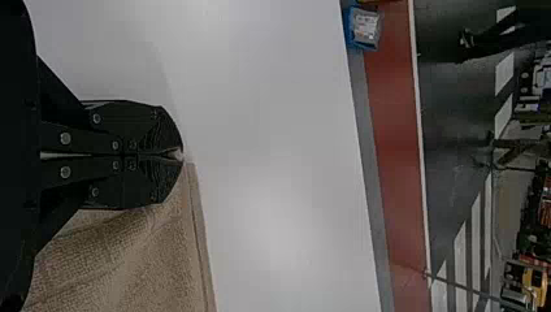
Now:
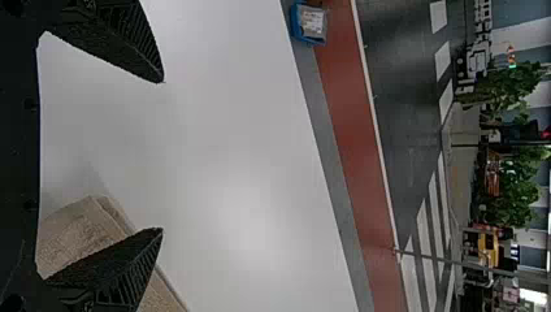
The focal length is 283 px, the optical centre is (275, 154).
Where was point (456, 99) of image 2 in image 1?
[515, 117]
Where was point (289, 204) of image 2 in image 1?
[325, 249]
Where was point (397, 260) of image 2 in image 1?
[427, 285]
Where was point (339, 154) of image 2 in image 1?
[378, 166]
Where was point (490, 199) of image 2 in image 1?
[543, 231]
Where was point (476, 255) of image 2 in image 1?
[519, 291]
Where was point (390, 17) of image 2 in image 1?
[450, 24]
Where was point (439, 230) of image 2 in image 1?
[478, 257]
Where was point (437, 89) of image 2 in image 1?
[494, 103]
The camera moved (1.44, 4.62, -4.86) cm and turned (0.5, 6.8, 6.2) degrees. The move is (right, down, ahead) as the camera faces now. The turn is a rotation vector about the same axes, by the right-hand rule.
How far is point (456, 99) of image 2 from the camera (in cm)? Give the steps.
Same point in image 1: (515, 117)
Lens distortion: small
With the camera's turn undone = (515, 117) rotated by (-0.5, -6.8, -6.2) degrees = (457, 101)
Parallax in y = 101 - 99 = 2 px, too small to triangulate
Depth by eye ≈ 729.4 cm
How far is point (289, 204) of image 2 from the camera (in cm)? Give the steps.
Same point in image 1: (325, 249)
Lens distortion: small
With the camera's turn undone = (325, 249) rotated by (-0.5, -6.8, -6.2) degrees = (301, 246)
Parallax in y = 246 - 204 = 42 px
Pixels from centre = 246 - 154 = 92 px
Depth = (focal length * move down - pixels from centre * move ahead) / parallax = (283 * 4.62 - 92 * (-4.86)) / 42 = (1307.46 - (-447.12)) / 42 = 1754.58 / 42 = 41.8 cm
